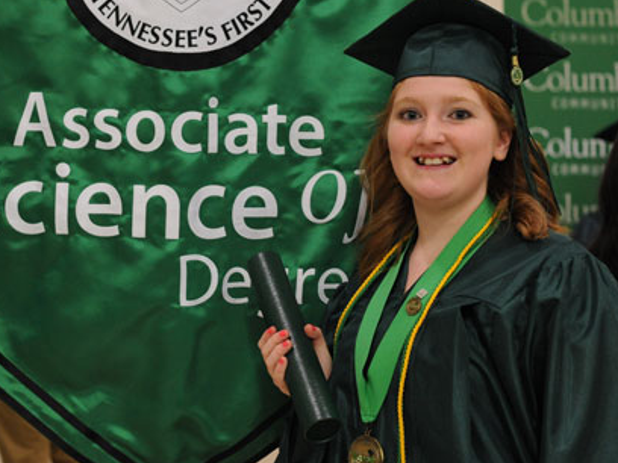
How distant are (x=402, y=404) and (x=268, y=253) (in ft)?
1.14

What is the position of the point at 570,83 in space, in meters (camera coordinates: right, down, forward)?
(1.07, -0.61, 4.37)

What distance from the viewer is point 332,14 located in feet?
6.04

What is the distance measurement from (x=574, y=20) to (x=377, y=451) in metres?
3.26

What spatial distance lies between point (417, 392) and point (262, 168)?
54 centimetres

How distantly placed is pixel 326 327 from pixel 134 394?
350 mm

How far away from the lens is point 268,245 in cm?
183

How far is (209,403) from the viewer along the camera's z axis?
1.79 metres

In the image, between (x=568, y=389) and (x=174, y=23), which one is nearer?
(x=568, y=389)

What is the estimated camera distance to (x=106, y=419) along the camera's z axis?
1.76 metres

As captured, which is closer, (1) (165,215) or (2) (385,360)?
(2) (385,360)

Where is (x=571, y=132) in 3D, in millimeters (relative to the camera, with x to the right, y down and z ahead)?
(1078, -408, 4381)

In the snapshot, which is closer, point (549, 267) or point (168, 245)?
point (549, 267)

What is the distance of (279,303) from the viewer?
162cm

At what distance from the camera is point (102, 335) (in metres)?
1.78

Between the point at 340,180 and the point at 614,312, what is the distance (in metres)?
0.58

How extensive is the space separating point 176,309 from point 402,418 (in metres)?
0.50

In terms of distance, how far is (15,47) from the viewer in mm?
1756

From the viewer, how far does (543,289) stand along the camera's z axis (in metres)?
1.44

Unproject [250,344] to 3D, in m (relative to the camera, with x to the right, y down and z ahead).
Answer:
(-0.10, 0.19, 1.81)

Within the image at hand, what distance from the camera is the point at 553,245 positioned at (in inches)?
59.2
